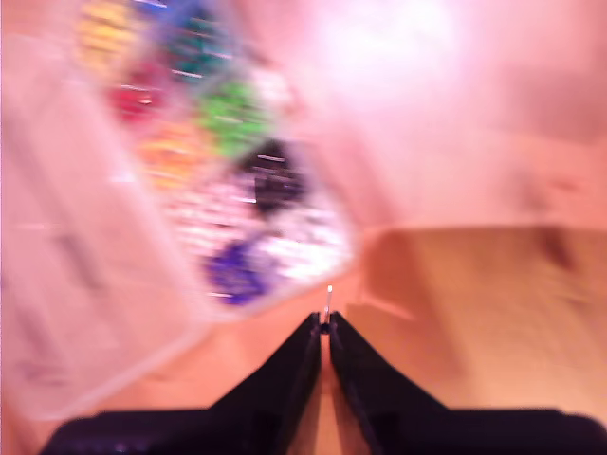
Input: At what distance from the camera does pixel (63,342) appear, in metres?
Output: It's roughly 0.209 m from the lens.
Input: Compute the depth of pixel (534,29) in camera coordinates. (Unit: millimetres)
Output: 128 mm.
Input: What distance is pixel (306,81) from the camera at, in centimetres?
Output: Depth: 15.0 cm.
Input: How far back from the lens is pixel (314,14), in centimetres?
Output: Its depth is about 14.4 cm.
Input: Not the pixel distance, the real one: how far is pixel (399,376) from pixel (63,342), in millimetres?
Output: 184 mm or so.
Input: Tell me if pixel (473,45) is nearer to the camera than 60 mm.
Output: no
